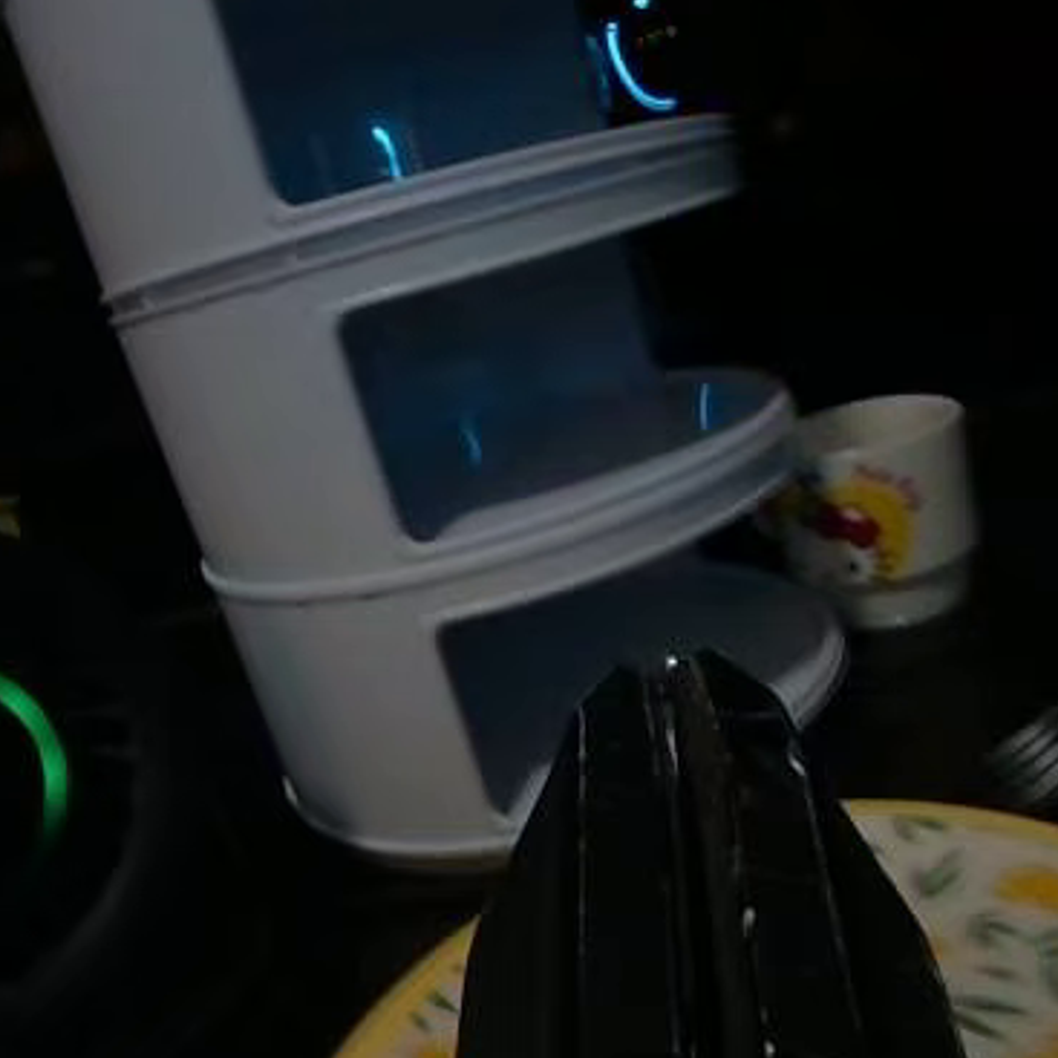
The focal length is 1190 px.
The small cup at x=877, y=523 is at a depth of 47.6 centimeters.
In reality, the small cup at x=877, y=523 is 7.7 centimeters wide.
